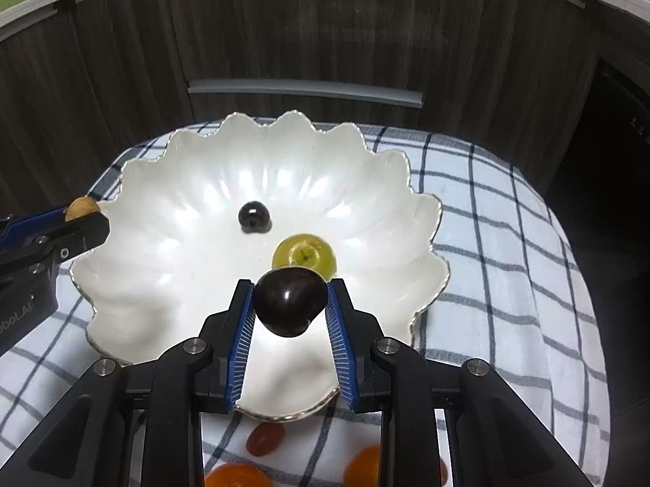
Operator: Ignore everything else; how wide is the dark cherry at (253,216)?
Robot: Around 1.1 inches
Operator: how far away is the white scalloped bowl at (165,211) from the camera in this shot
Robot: Around 11.4 inches
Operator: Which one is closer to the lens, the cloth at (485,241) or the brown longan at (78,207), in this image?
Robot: The brown longan
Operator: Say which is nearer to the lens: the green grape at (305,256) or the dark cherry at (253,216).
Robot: The green grape
